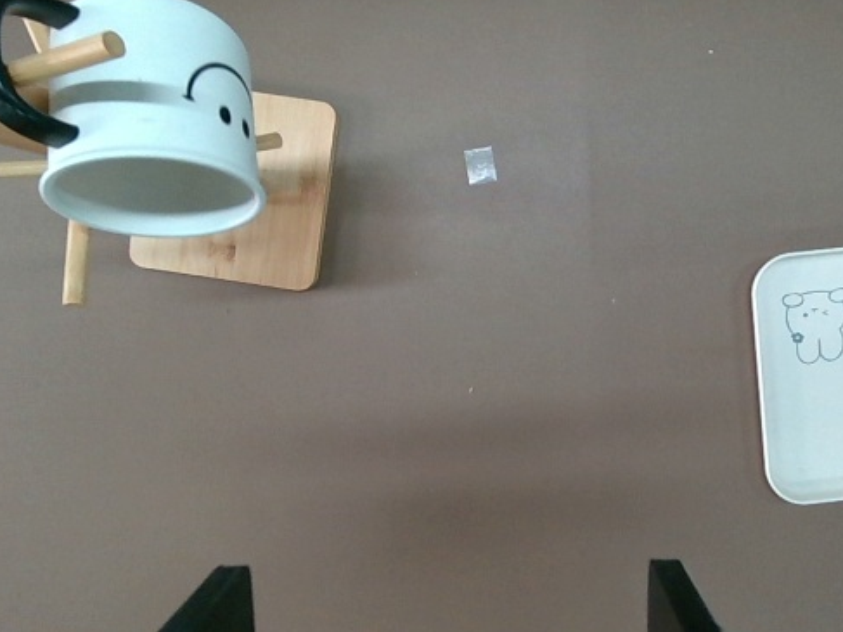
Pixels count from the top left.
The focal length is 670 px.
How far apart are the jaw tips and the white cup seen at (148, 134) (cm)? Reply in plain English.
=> Distance from the claw tips to the white cup seen at (148, 134) is estimated at 21 cm.
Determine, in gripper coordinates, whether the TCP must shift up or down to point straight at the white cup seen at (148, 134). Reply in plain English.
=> For pointing at the white cup seen at (148, 134), the required vertical shift in the end effector's frame is up.
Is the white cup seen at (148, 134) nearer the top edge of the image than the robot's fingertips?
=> Yes.
